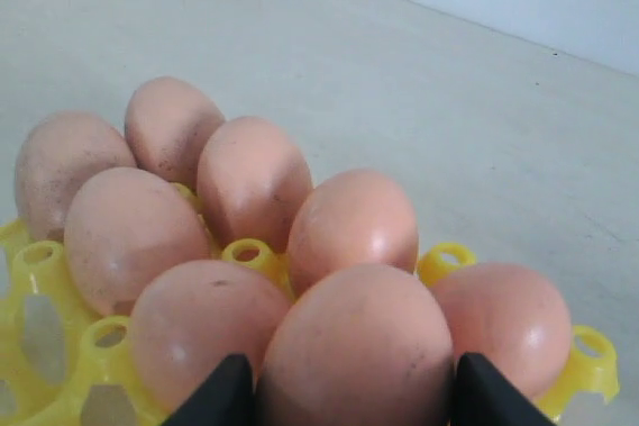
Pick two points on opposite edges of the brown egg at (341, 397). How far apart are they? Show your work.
Physical size ≈ 3.7 cm
Opposite edges: (257, 386), (447, 412)
Size in pixels = √((447 - 257)² + (412 - 386)²) = 192 px
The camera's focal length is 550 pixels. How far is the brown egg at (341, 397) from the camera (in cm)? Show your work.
Distance from the camera = focal length · physical size / size in pixels = 550 · 3.7 / 192 = 10.6 cm
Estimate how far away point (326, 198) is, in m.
0.163
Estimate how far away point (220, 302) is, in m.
0.135
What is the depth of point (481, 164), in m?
0.300
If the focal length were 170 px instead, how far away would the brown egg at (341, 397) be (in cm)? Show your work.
Distance from the camera = focal length · physical size / size in pixels = 170 · 3.7 / 192 = 3.3 cm
